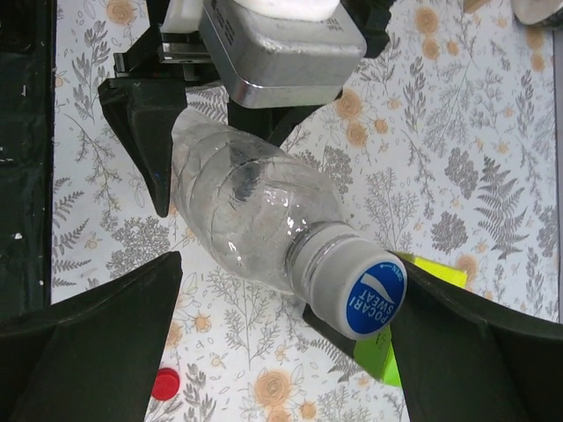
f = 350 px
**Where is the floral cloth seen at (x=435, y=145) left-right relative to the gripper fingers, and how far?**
Right 21.6 cm.

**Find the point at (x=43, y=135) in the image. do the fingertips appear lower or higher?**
Lower.

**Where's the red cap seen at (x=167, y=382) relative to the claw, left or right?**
Left.

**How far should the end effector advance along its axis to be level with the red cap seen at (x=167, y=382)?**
1.7 cm.

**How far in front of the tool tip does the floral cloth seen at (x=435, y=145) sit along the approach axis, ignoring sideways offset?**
30.6 cm.

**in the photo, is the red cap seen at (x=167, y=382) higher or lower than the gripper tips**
Lower.

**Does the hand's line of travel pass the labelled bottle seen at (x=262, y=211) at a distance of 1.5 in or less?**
Yes.

